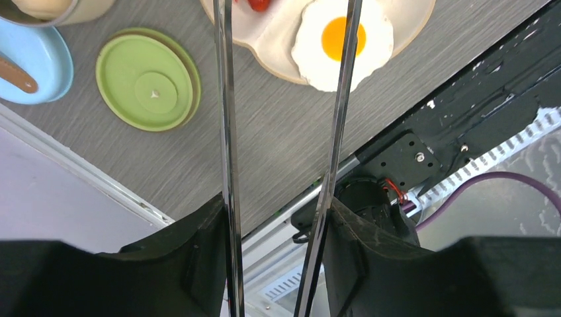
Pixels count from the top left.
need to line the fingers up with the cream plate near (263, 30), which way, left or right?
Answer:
Left.
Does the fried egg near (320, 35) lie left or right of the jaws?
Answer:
Right.
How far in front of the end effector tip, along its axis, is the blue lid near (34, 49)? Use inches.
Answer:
Approx. 7.4in.
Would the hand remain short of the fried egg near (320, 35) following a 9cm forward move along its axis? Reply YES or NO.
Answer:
YES.
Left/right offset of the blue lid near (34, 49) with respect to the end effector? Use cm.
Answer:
Left by 24.6cm.
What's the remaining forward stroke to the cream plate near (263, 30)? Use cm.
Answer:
Approx. 17.2cm.
